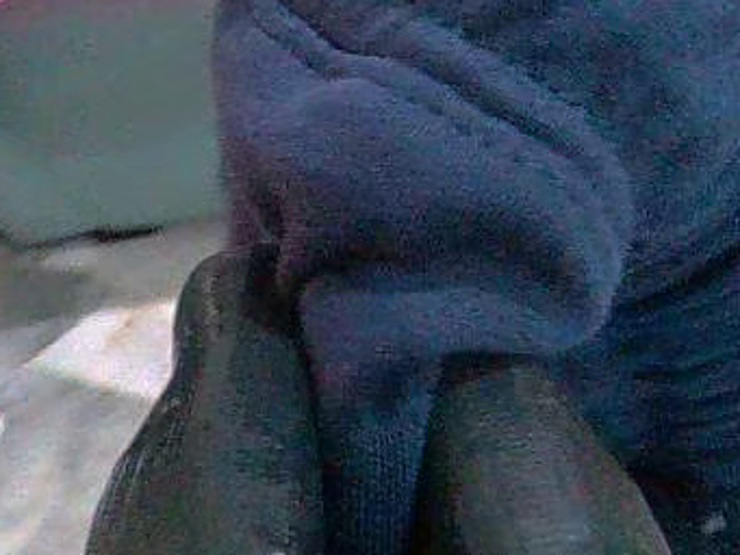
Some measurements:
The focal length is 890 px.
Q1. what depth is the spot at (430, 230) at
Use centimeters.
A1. 6.8 centimeters

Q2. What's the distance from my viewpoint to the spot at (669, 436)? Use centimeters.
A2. 11.5 centimeters

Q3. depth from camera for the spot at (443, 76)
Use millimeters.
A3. 74 millimeters

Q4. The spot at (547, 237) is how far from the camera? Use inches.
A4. 2.7 inches

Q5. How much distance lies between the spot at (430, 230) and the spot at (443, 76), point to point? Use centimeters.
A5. 1.4 centimeters

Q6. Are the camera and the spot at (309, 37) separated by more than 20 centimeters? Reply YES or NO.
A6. NO

